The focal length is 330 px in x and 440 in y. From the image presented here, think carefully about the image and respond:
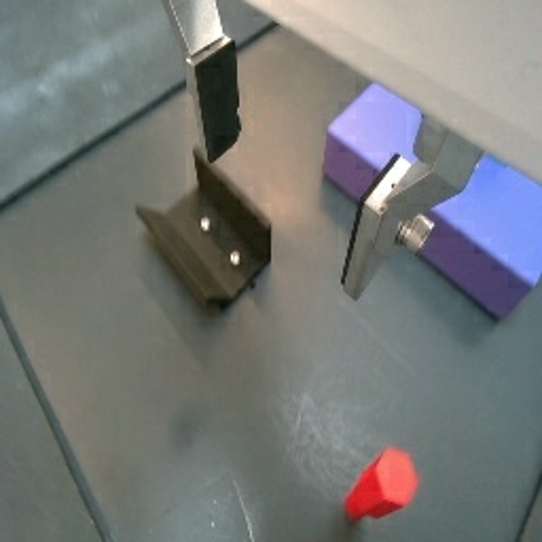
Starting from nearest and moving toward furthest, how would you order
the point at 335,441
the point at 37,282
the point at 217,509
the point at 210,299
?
the point at 217,509 → the point at 335,441 → the point at 210,299 → the point at 37,282

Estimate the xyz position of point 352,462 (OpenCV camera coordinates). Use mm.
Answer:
(74, 121, 276)

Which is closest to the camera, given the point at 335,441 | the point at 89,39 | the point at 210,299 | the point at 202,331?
the point at 335,441

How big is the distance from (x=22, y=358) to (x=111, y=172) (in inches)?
7.63

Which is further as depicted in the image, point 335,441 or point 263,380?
point 263,380

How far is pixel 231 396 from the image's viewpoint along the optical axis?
300 mm

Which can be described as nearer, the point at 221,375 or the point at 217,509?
the point at 217,509

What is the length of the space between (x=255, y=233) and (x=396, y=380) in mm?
174

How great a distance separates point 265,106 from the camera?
18.77 inches

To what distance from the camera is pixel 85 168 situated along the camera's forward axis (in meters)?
0.42

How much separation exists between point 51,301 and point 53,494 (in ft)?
0.50

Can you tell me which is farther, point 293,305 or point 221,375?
point 293,305

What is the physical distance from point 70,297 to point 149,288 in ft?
0.27

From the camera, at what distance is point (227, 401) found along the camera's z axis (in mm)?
298

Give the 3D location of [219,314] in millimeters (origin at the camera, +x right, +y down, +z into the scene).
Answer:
(-46, 33, 336)

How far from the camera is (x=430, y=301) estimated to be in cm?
34.2

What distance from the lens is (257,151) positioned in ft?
1.44

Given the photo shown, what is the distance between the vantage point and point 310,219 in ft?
1.27

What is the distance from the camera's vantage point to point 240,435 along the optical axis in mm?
286

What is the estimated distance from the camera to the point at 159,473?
0.27 meters

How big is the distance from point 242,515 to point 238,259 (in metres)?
0.18

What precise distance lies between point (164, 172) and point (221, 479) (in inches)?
11.20

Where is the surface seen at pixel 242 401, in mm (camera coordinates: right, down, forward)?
(-20, 88, 298)
